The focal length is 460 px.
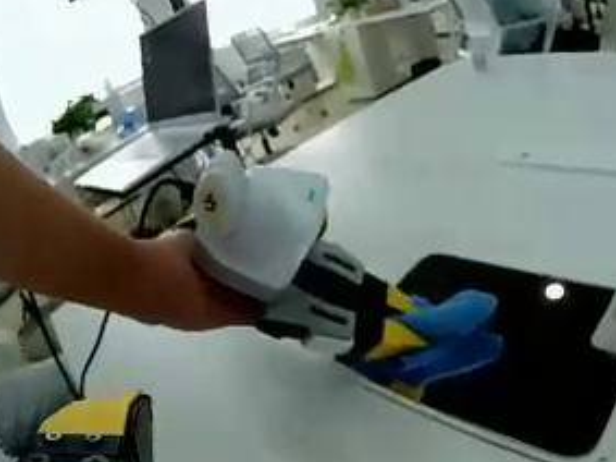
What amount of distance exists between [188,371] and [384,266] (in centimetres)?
22.9

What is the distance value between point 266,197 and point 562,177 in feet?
1.328

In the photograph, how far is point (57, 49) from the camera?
3545mm

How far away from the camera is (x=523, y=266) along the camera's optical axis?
1.261ft

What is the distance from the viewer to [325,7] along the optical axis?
514.5 cm

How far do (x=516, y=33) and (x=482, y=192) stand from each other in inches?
72.93

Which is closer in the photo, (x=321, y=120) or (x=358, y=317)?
(x=358, y=317)

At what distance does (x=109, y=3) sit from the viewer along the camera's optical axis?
372.1 centimetres

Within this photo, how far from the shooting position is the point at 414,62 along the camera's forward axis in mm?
4020

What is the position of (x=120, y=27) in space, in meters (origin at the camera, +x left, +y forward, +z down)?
(1.885, 3.846, -1.868)

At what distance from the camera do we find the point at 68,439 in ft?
0.295

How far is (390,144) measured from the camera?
769mm

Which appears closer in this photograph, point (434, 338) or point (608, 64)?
point (434, 338)

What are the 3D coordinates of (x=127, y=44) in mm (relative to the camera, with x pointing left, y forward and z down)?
(1816, 3932, -1716)

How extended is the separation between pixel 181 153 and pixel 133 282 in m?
0.561

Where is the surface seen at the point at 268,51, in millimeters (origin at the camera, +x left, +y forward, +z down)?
(413, 4070, -1661)

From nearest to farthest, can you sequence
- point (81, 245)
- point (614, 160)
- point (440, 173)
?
1. point (81, 245)
2. point (614, 160)
3. point (440, 173)

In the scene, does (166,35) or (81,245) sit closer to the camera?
(81,245)

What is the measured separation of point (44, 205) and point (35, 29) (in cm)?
429.8

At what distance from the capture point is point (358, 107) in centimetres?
385.4

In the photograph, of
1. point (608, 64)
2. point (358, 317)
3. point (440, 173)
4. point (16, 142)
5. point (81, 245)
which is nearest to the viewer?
point (81, 245)

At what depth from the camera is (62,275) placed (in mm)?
255

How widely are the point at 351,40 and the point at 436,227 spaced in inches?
146.58
